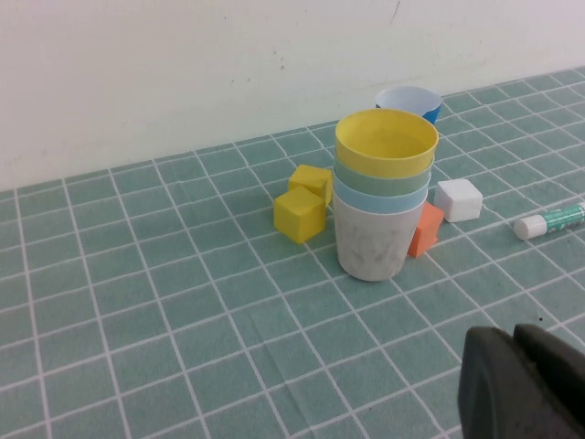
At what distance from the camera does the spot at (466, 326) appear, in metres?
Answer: about 0.451 m
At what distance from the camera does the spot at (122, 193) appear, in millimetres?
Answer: about 595 mm
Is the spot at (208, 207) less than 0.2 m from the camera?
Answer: no
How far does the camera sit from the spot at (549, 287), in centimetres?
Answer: about 48.6 cm
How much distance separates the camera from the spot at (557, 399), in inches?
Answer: about 3.4 in
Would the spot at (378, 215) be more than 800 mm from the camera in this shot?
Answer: no
